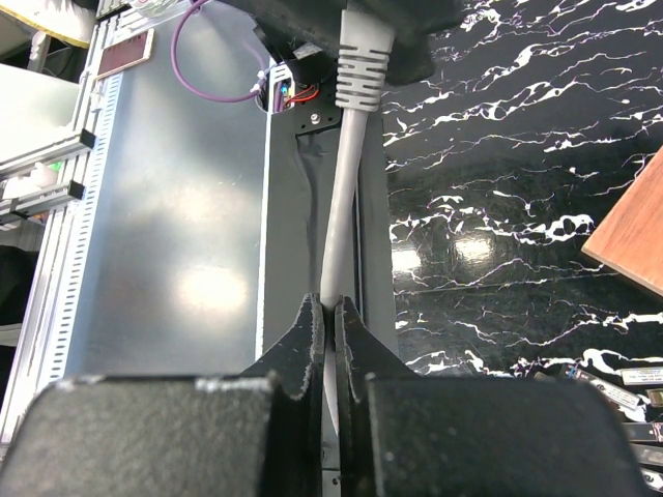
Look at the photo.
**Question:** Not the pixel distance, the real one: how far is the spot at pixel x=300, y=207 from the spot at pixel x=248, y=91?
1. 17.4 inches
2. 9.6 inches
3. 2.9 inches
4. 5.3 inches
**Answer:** 2

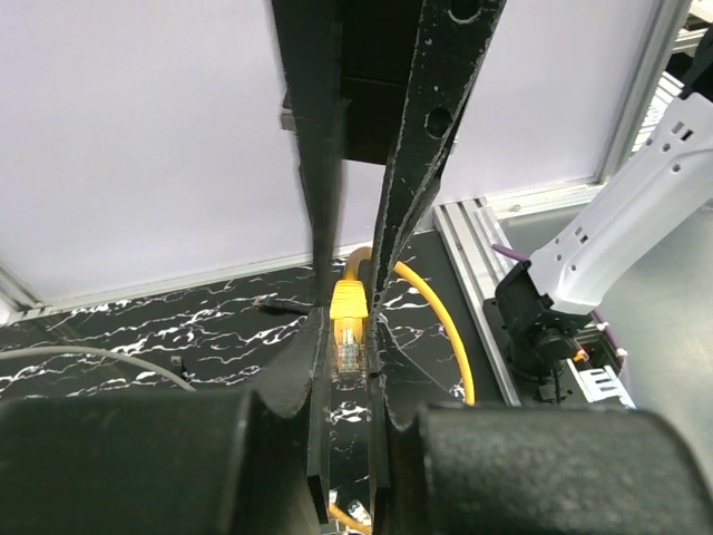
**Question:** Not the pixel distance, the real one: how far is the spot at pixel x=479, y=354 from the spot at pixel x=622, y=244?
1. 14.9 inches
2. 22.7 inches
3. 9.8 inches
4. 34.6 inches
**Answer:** 3

